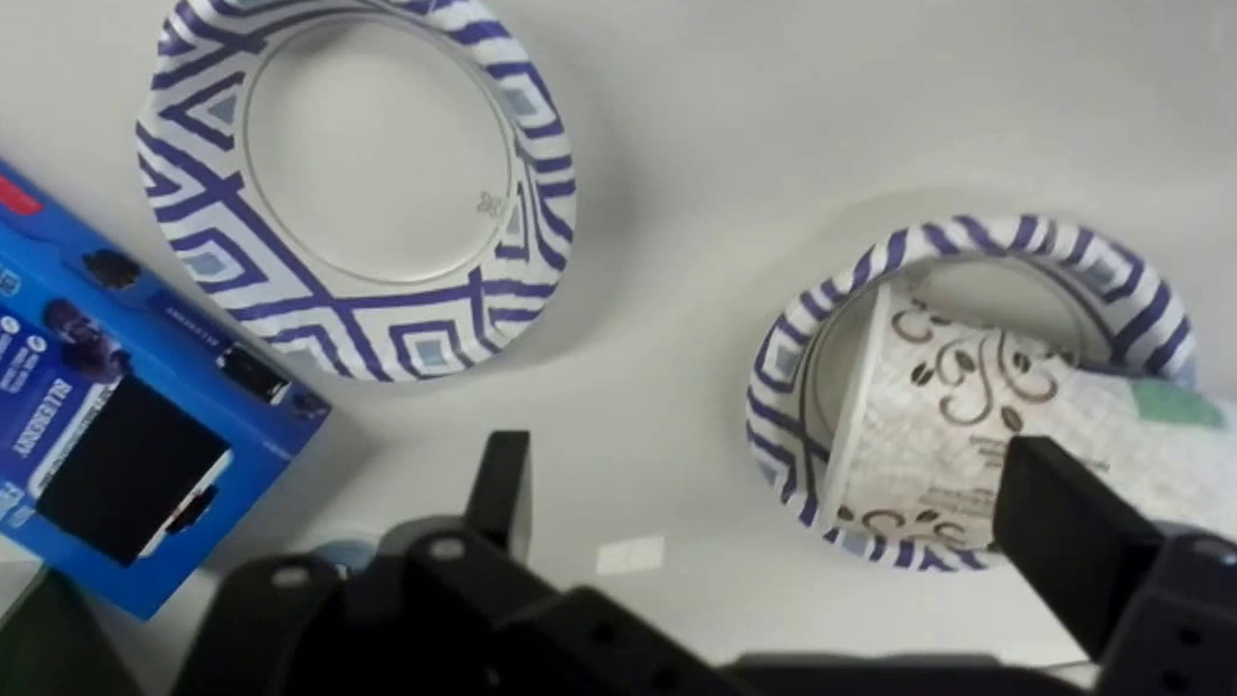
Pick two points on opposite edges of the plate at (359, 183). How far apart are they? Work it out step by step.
Actual span: about 14.6 cm
Edge pixels: (145, 106), (575, 220)
Span in pixels = sqrt((575 - 145)^2 + (220 - 106)^2) = 445 px
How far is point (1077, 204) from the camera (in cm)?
30.0
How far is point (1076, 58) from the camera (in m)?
0.277
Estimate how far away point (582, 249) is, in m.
0.331
